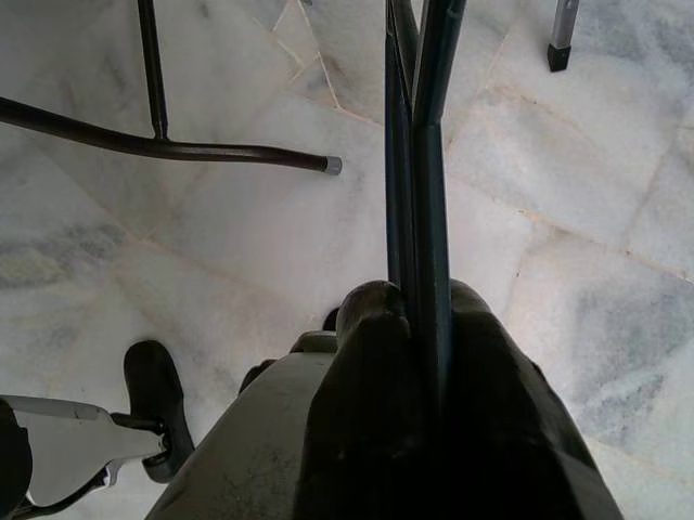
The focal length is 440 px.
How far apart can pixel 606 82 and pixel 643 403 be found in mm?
452

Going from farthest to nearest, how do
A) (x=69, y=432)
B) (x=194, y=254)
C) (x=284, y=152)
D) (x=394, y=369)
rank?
(x=194, y=254) → (x=284, y=152) → (x=69, y=432) → (x=394, y=369)

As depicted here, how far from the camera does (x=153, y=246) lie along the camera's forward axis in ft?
2.079

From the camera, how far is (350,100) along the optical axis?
639mm

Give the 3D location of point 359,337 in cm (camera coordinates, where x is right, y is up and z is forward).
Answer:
(0.2, -1.3, 7.0)

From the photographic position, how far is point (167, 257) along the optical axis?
63.1 centimetres

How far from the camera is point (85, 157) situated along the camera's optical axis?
0.650m

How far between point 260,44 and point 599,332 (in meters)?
0.640

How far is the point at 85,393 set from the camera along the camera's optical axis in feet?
2.053

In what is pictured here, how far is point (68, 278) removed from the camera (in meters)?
0.638

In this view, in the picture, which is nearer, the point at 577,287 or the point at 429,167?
the point at 429,167

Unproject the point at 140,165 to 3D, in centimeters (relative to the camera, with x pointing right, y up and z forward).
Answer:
(-30.8, 13.3, 64.3)

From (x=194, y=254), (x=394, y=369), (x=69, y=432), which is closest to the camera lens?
(x=394, y=369)

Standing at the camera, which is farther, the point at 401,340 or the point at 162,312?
the point at 162,312

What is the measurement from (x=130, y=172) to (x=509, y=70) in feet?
1.881

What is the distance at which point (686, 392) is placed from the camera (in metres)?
0.592

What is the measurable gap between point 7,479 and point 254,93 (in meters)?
0.536

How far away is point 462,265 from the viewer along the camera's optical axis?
611mm

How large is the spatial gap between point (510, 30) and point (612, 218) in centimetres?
30.7

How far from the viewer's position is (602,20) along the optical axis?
2.053ft

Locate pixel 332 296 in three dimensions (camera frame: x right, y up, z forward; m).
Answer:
(-0.022, -0.058, 0.615)

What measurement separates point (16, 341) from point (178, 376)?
252 millimetres

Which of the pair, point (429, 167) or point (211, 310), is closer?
point (429, 167)
